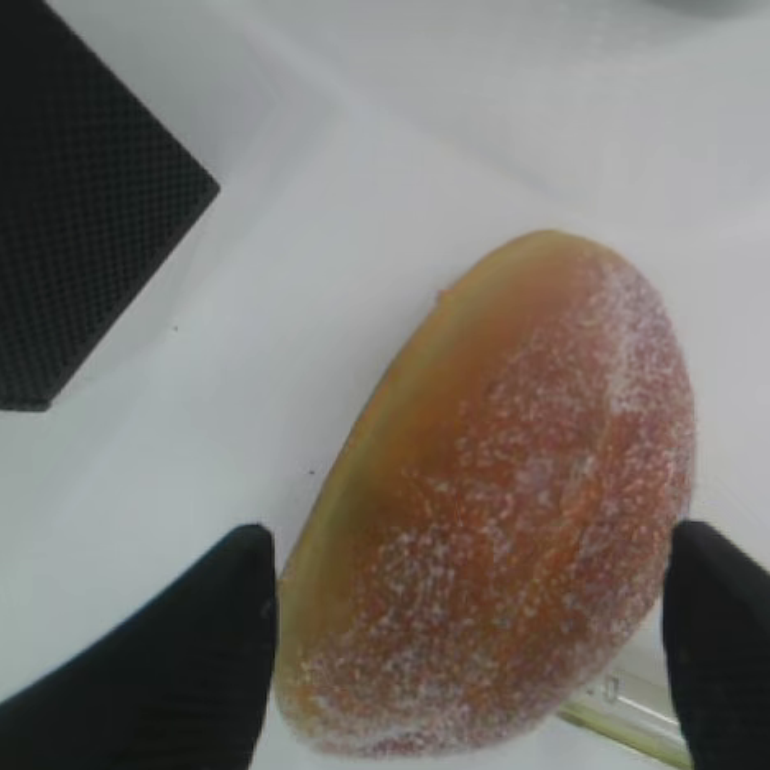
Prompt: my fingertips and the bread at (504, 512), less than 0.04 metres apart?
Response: yes

